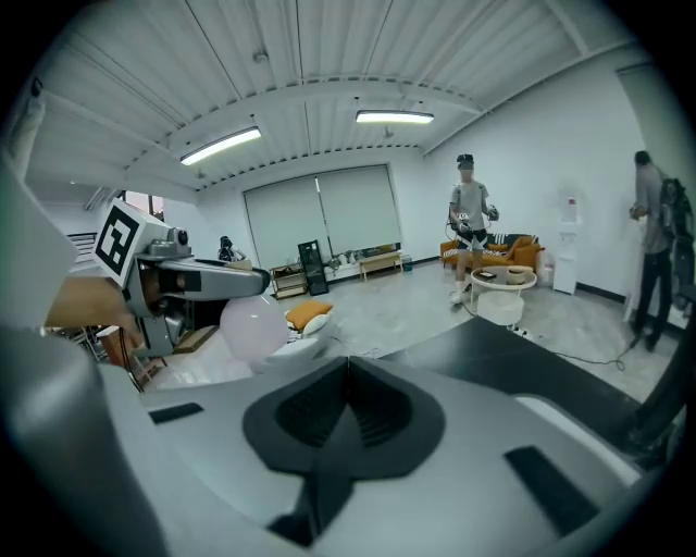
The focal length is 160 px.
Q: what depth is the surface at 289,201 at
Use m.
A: About 3.249 metres
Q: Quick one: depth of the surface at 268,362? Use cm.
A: About 111.0 centimetres
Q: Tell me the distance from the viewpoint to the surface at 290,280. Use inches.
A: About 130.6 inches
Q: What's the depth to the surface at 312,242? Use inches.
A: About 112.0 inches
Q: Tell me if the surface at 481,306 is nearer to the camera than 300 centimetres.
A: Yep
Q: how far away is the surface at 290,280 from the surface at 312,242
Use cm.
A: About 100.1 centimetres
